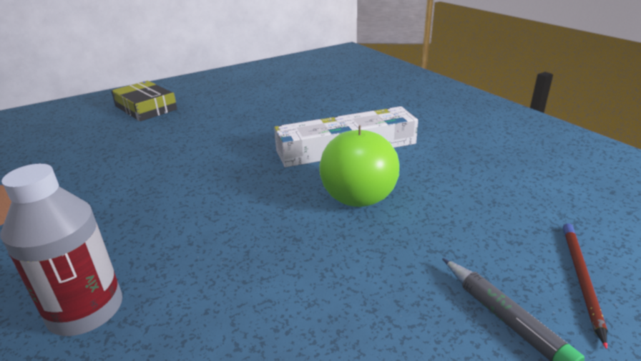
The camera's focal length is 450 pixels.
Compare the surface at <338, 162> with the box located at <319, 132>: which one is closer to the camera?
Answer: The surface at <338, 162>.
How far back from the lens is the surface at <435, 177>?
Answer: Around 53 centimeters.
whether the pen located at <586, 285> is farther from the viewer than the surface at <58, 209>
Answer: Yes.
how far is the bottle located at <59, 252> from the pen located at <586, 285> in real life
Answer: Around 40 centimeters.
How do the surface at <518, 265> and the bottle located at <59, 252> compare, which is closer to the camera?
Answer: The bottle located at <59, 252>.
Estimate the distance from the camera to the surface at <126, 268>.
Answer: Around 41 centimeters.
